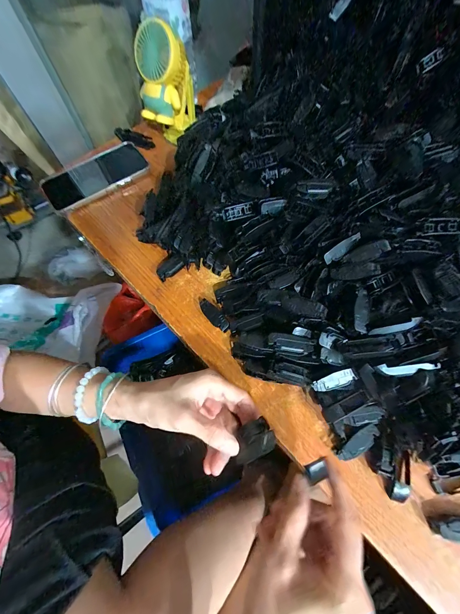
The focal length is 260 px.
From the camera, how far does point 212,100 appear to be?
0.48 m

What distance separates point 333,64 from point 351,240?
1.046 feet

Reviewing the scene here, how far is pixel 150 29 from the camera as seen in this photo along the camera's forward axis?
0.34 metres

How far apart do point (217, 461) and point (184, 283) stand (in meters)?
0.22

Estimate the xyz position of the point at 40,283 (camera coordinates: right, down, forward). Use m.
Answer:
(-0.784, -0.098, 1.062)

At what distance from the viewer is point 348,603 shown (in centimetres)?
14.6

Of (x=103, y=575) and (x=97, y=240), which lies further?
(x=97, y=240)

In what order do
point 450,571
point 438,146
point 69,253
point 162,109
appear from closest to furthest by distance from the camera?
point 450,571 < point 438,146 < point 162,109 < point 69,253

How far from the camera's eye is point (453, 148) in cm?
30.8

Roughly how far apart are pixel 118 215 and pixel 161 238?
0.12m

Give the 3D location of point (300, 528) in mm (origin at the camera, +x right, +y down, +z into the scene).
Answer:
(49, 154, 179)

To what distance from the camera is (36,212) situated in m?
1.07

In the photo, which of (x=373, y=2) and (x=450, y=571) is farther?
(x=373, y=2)

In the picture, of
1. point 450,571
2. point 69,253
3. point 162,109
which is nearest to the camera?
point 450,571

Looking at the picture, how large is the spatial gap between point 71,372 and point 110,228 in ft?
0.73

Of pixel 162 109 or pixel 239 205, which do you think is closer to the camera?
pixel 239 205

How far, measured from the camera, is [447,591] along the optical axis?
0.23 m

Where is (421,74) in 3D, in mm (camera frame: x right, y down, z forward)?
(273, -332, 366)

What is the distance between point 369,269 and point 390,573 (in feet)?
2.08

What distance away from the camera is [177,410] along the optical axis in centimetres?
22.4

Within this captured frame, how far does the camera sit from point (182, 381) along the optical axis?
0.25 m

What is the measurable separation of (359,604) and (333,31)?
65.5 cm

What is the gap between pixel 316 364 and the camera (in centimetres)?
27.5
